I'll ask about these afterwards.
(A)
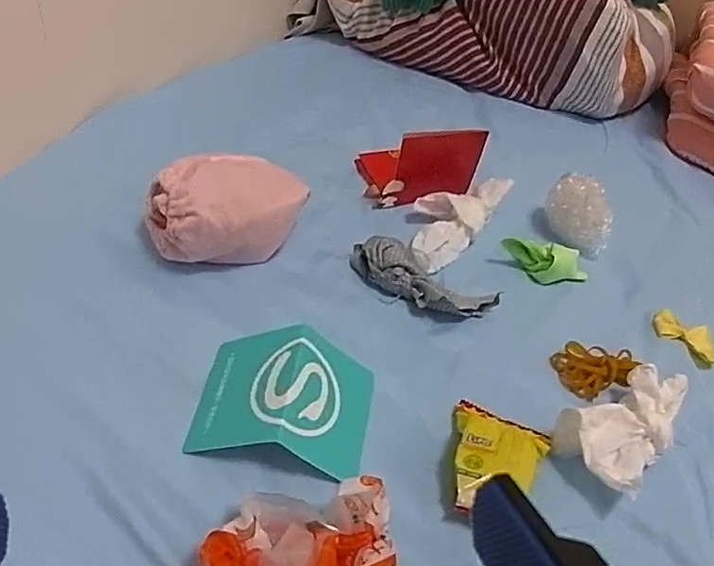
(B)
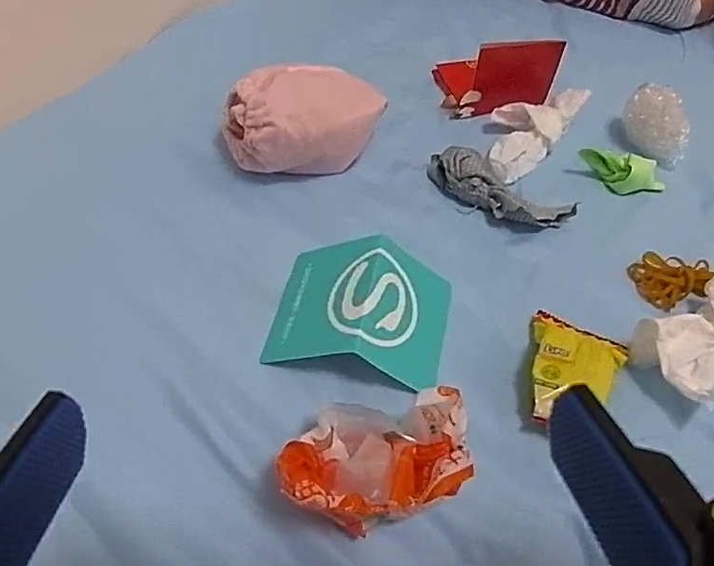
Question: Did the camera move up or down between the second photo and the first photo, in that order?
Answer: up

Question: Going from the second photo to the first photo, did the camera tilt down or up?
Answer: up

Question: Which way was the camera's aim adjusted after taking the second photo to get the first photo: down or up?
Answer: up

